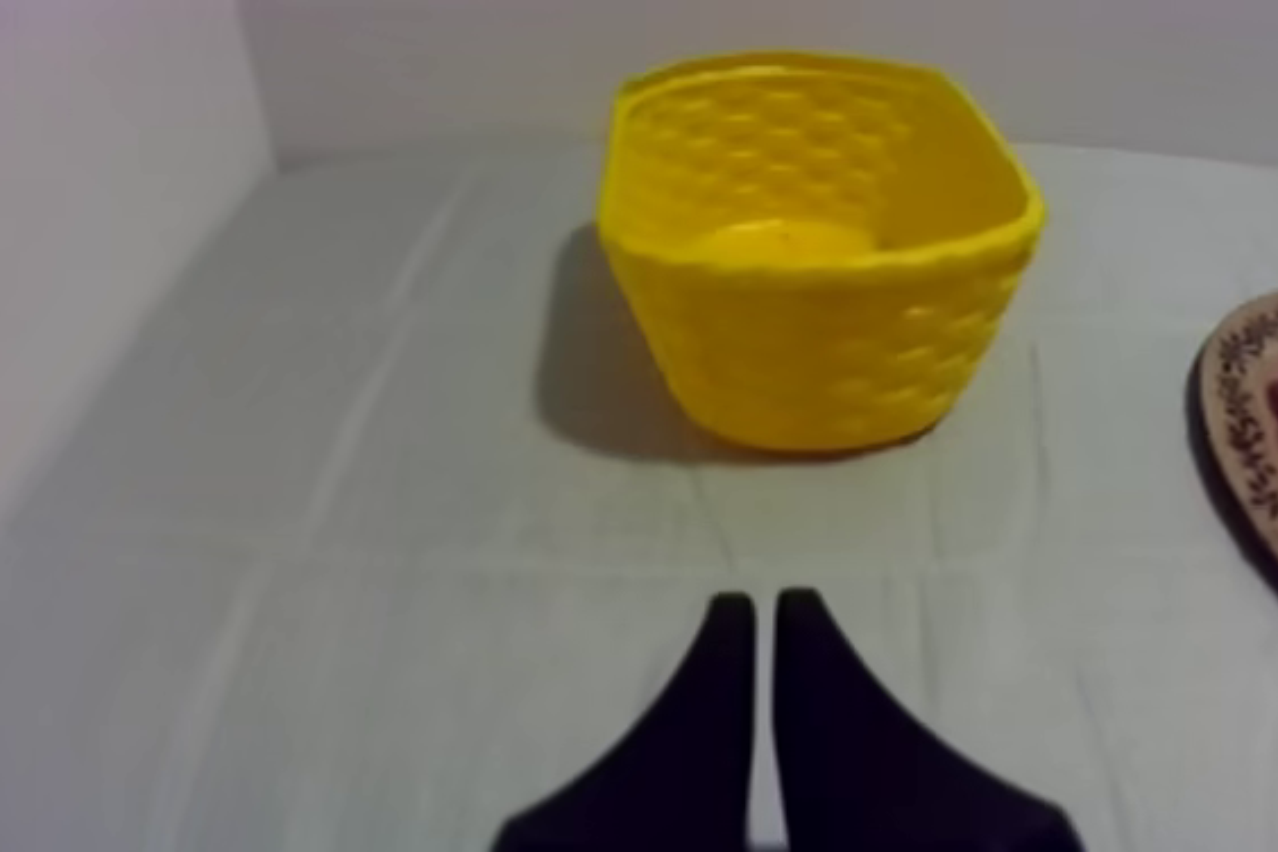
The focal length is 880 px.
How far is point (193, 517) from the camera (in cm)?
37.9
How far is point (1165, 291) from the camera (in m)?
0.51
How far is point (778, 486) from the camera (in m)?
0.39
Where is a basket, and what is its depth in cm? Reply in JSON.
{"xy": [825, 211], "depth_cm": 53.8}
